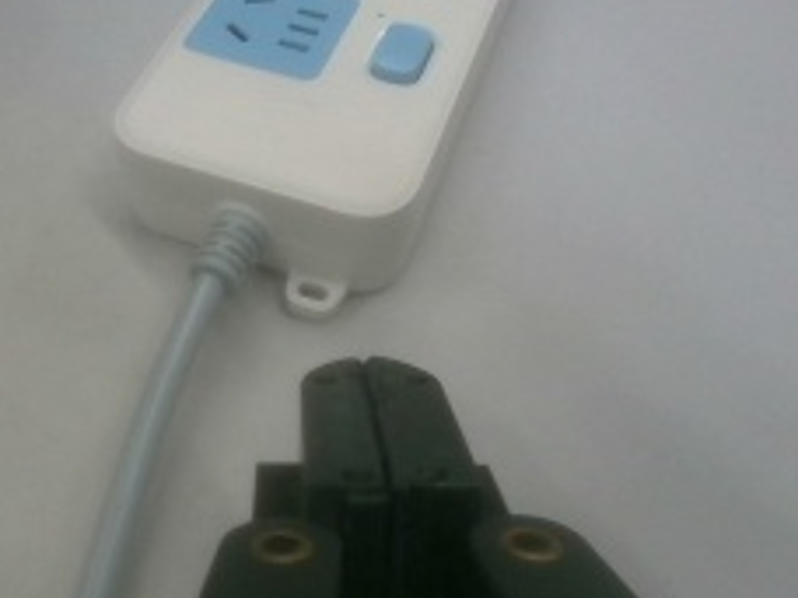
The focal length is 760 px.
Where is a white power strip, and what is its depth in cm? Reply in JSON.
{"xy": [295, 103], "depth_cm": 17.1}
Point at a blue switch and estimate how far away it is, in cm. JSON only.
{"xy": [404, 50], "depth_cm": 17.7}
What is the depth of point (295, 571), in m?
0.068
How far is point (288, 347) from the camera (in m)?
0.174
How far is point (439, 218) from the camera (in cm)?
19.2
